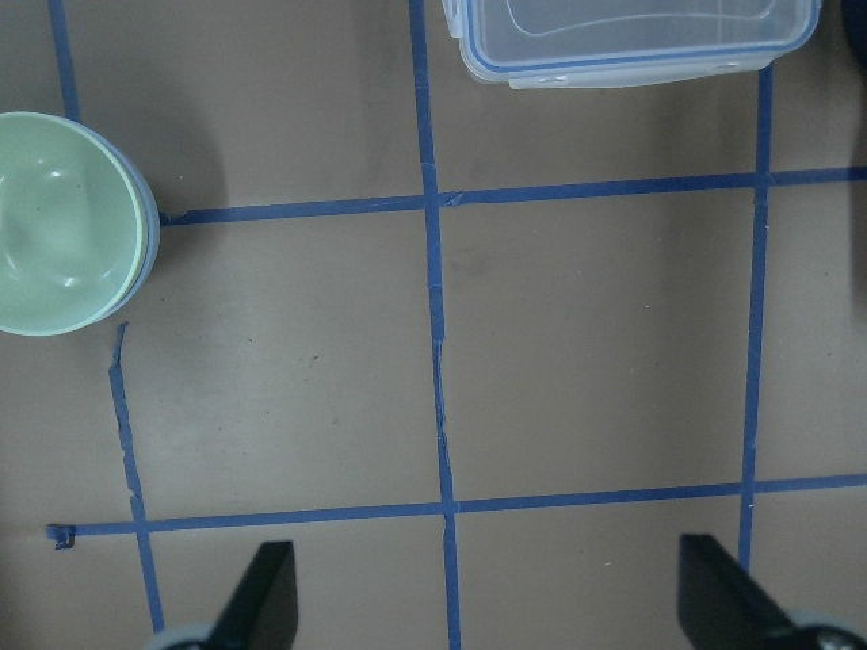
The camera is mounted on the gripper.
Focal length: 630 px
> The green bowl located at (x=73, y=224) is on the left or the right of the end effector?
Left
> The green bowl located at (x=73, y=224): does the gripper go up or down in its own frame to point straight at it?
Up
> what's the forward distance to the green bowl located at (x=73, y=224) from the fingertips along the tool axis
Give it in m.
0.290 metres
